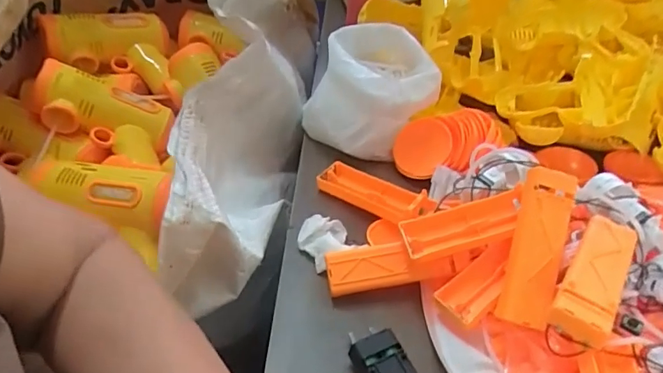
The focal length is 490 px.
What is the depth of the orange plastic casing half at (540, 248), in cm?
34.3
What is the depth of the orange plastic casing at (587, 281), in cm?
32.2
